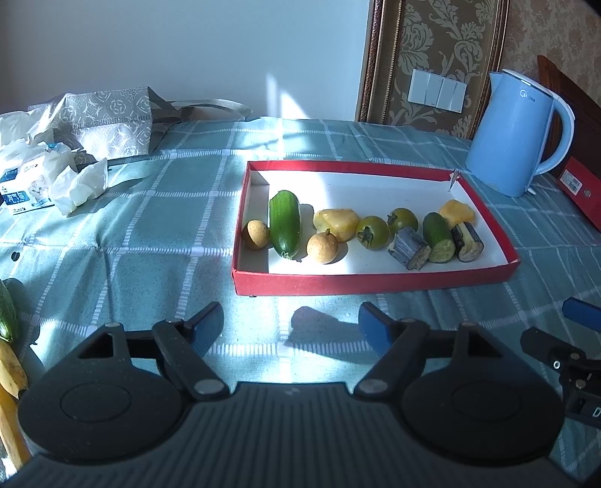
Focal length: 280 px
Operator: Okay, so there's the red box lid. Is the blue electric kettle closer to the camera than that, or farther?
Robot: farther
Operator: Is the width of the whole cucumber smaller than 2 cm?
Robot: No.
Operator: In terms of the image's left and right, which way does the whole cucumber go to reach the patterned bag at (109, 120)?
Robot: left
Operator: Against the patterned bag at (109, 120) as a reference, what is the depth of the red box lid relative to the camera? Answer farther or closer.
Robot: closer
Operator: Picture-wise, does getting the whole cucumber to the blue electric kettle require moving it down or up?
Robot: up
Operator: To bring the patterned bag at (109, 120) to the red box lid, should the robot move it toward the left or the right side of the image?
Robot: right
